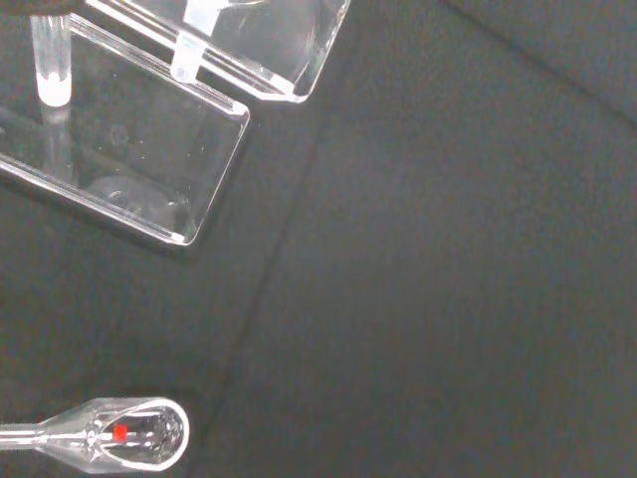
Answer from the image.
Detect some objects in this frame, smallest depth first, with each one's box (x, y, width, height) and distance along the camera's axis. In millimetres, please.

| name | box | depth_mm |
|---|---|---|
| clear plastic box | [88, 0, 262, 103] | 183 |
| clear glass funnel | [0, 398, 189, 76] | 297 |
| small red cube | [112, 424, 16, 19] | 314 |
| clear plastic box | [0, 15, 250, 231] | 350 |

